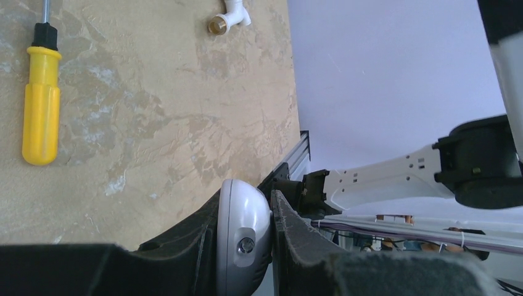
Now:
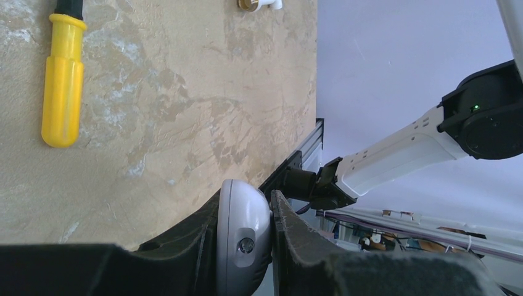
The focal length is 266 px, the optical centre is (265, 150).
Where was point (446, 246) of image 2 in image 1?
[440, 245]
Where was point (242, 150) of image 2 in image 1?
[224, 163]
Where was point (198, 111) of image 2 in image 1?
[176, 128]
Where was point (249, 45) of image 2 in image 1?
[223, 65]
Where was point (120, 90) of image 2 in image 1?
[97, 111]
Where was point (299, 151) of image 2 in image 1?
[285, 163]
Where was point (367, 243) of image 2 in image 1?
[369, 251]
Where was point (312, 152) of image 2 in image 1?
[299, 164]
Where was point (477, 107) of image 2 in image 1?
moved
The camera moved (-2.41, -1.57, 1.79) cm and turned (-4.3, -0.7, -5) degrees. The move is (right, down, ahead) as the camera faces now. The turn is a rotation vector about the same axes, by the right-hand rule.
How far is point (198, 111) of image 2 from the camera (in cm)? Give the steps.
Match in image 1: (176, 128)
Lens distortion: small
With the camera's turn undone = (176, 128) rotated by (4.3, 0.7, 5) degrees = (182, 100)
Parallax in x = 182 − 198 = -16 px
Pixels from centre = 182 − 265 = -83 px
Depth = (focal length × move right − pixels from centre × move ahead) ÷ parallax = (266 × (-2.41) − (-83) × 1.79) ÷ (-16) = (-641.06 − (-148.57)) ÷ (-16) = -492.49 ÷ (-16) = 30.8 cm
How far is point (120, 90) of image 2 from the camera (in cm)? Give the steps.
Match in image 1: (97, 111)
Lens distortion: small
With the camera's turn undone = (97, 111) rotated by (4.3, 0.7, 5) degrees = (104, 76)
Parallax in x = 104 − 120 = -16 px
Pixels from centre = 104 − 265 = -161 px
Depth = (focal length × move right − pixels from centre × move ahead) ÷ parallax = (266 × (-2.41) − (-161) × 1.79) ÷ (-16) = (-641.06 − (-288.19)) ÷ (-16) = -352.87 ÷ (-16) = 22.1 cm
